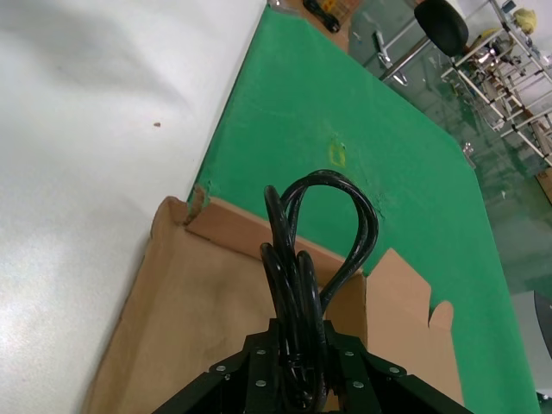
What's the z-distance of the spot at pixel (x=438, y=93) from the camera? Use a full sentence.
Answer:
The spot at pixel (x=438, y=93) appears at a camera distance of 357.4 cm.
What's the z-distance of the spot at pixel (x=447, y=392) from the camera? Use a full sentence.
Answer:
The spot at pixel (x=447, y=392) appears at a camera distance of 40.1 cm.
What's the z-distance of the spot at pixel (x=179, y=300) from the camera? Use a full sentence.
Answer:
The spot at pixel (x=179, y=300) appears at a camera distance of 27.2 cm.
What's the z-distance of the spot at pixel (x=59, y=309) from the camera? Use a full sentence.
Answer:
The spot at pixel (x=59, y=309) appears at a camera distance of 23.2 cm.
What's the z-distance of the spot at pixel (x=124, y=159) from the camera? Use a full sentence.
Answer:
The spot at pixel (x=124, y=159) appears at a camera distance of 31.0 cm.
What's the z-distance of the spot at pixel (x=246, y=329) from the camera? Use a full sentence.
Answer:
The spot at pixel (x=246, y=329) appears at a camera distance of 29.6 cm.
